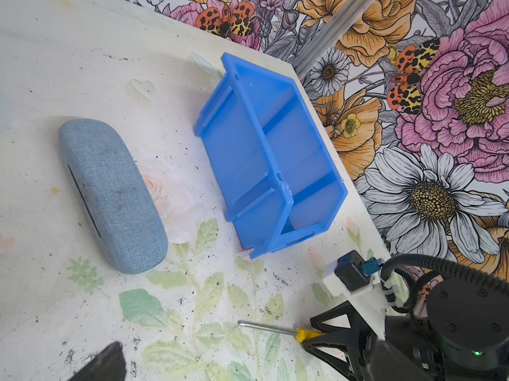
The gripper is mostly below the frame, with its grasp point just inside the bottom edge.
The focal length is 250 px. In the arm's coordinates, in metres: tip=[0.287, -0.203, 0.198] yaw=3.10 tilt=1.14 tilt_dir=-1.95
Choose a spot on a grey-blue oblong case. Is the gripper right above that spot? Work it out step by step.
Grey-blue oblong case: at (105, 176)
Going straight down, the gripper lands at: (122, 377)
Gap right in the image: about -0.064 m
Gap up in the image: about 0.157 m
Image right, in the arm's axes = (cos(yaw), sin(yaw)) = (cos(3.10), sin(3.10)) = (-0.999, 0.042)
Image up, in the arm's axes = (-sin(yaw), cos(yaw)) = (-0.042, -0.999)
Move = gap right * image right + gap up * image up = -0.064 * (-0.999, 0.042) + 0.157 * (-0.042, -0.999) = (0.057, -0.160) m
Goal = tip + move = (0.287, -0.203) + (0.057, -0.160) = (0.344, -0.363) m
Length of the move = sqrt(0.057^2 + (-0.160)^2) = 0.170 m
Lined up (within 0.02 m)? 0.170 >= 0.02, so no
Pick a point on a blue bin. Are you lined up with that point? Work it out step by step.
Blue bin: at (282, 187)
Going straight down, the gripper lands at: (122, 377)
Gap right in the image: about 0.101 m
Gap up in the image: about 0.170 m
Image right, in the arm's axes = (cos(yaw), sin(yaw)) = (cos(3.10), sin(3.10)) = (-0.999, 0.042)
Image up, in the arm's axes = (-sin(yaw), cos(yaw)) = (-0.042, -0.999)
Move = gap right * image right + gap up * image up = 0.101 * (-0.999, 0.042) + 0.170 * (-0.042, -0.999) = (-0.108, -0.166) m
Goal = tip + move = (0.287, -0.203) + (-0.108, -0.166) = (0.179, -0.369) m
Length of the move = sqrt((-0.108)^2 + (-0.166)^2) = 0.198 m
Lined up (within 0.02 m)? 0.198 >= 0.02, so no
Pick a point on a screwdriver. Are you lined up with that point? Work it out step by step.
Screwdriver: at (300, 334)
Going straight down, the gripper lands at: (122, 377)
Gap right in the image: about 0.222 m
Gap up in the image: about 0.050 m
Image right, in the arm's axes = (cos(yaw), sin(yaw)) = (cos(3.10), sin(3.10)) = (-0.999, 0.042)
Image up, in the arm's axes = (-sin(yaw), cos(yaw)) = (-0.042, -0.999)
Move = gap right * image right + gap up * image up = 0.222 * (-0.999, 0.042) + 0.050 * (-0.042, -0.999) = (-0.224, -0.041) m
Goal = tip + move = (0.287, -0.203) + (-0.224, -0.041) = (0.063, -0.244) m
Length of the move = sqrt((-0.224)^2 + (-0.041)^2) = 0.228 m
Lined up (within 0.02 m)? 0.228 >= 0.02, so no
